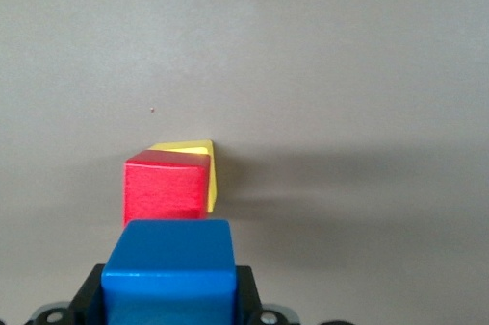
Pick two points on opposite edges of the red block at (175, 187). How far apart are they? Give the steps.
True span ~ 4.8 cm
Edges: (124, 187), (207, 187)
Span in pixels = 207 - 124 = 83 px
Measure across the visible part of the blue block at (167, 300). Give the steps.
True span ~ 4.6 cm
Edges: (104, 300), (234, 300)
Span in pixels = 234 - 104 = 130 px
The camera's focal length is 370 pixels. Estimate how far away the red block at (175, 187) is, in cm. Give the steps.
Distance = focal length * true span / span in pixels = 370 * 4.8 / 83 = 21.4 cm
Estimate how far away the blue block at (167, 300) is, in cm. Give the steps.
Distance = focal length * true span / span in pixels = 370 * 4.6 / 130 = 13.1 cm
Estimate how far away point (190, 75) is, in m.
0.309
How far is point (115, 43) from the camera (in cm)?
31.0
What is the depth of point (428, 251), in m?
0.312
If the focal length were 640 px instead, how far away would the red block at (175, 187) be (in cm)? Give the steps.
Distance = focal length * true span / span in pixels = 640 * 4.8 / 83 = 37.0 cm
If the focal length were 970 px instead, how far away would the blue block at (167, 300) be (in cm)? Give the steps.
Distance = focal length * true span / span in pixels = 970 * 4.6 / 130 = 34.3 cm
